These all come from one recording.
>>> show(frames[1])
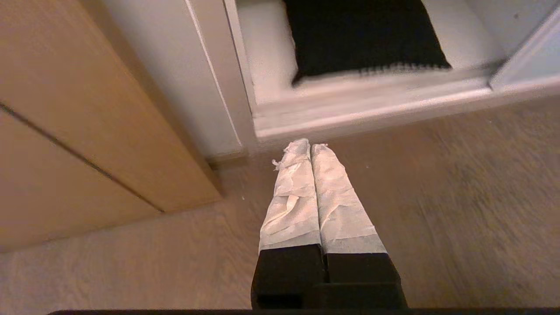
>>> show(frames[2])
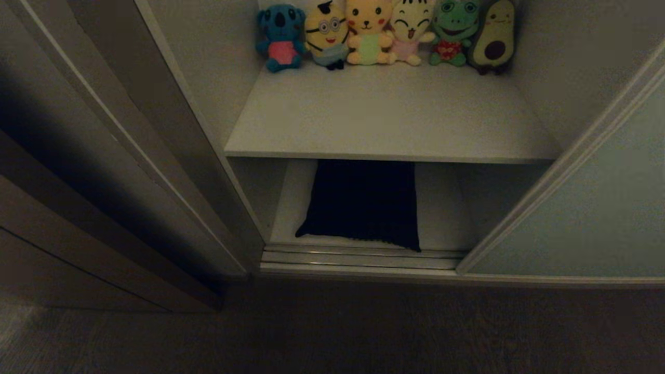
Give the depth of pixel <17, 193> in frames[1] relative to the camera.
The distance between the lens and pixel <17, 193> in frames[1] is 0.478 m.
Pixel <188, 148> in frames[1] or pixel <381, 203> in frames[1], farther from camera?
Measured from the camera, the farther of pixel <188, 148> in frames[1] and pixel <381, 203> in frames[1] is pixel <381, 203> in frames[1].
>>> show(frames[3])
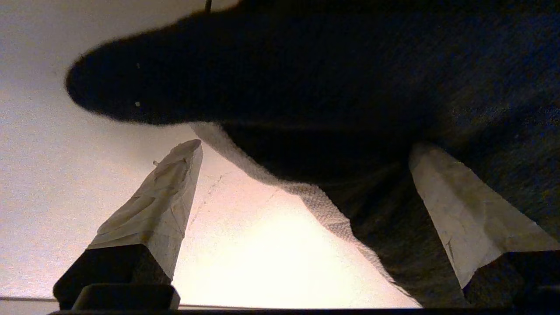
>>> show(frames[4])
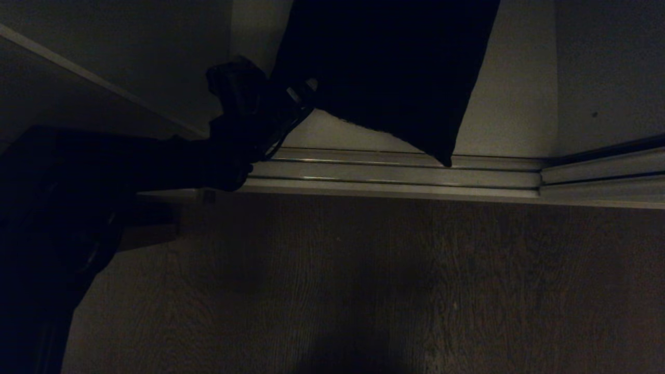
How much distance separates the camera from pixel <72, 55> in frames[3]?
Seen from the camera, pixel <72, 55> in frames[3] lies at a depth of 0.128 m.
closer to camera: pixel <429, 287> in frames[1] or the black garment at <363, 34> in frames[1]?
Of pixel <429, 287> in frames[1] and the black garment at <363, 34> in frames[1], the camera is closer to pixel <429, 287> in frames[1].
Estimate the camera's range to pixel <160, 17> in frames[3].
The distance from the camera to pixel <160, 17> in frames[3] comes out to 0.133 m.
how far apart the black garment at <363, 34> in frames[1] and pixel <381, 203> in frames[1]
Straight-line distance, the black garment at <363, 34> in frames[1] to pixel <381, 203> in frames[1]: 0.470 m.
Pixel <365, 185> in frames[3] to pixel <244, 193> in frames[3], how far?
Pixel <244, 193> in frames[3] lies at a distance from pixel <365, 185> in frames[3] of about 0.073 m.
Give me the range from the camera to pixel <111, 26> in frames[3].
Pixel <111, 26> in frames[3] lies at roughly 0.129 m from the camera.
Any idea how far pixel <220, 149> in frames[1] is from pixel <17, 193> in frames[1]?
The straight-line distance between pixel <220, 149> in frames[1] and pixel <17, 193> in frames[1] is 0.405 m.
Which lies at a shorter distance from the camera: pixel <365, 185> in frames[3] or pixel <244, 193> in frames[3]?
Out of pixel <365, 185> in frames[3] and pixel <244, 193> in frames[3], closest to the camera is pixel <365, 185> in frames[3].
